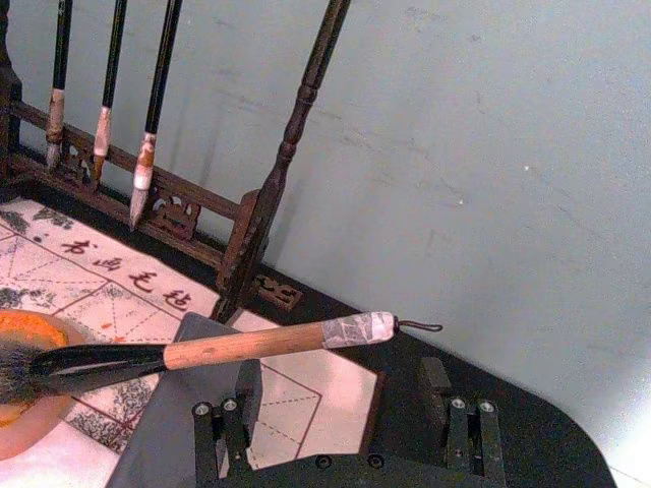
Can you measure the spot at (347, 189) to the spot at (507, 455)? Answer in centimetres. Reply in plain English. The estimated distance from the spot at (507, 455) to the spot at (347, 189) is 27.8 cm.
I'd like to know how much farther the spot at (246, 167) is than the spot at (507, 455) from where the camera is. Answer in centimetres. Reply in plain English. The spot at (246, 167) is farther from the camera than the spot at (507, 455) by 9.4 cm.
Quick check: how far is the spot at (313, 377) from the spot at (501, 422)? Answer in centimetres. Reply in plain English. Taking depth into account, the spot at (313, 377) and the spot at (501, 422) are 18.7 cm apart.
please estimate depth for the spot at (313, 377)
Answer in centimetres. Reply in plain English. From the viewpoint of this photo, the spot at (313, 377) is 32.7 cm away.
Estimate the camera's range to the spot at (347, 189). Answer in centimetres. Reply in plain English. The camera's distance to the spot at (347, 189) comes out to 40.7 cm.
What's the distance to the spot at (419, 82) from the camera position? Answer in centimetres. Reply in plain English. The z-distance from the camera to the spot at (419, 82) is 35.4 cm.
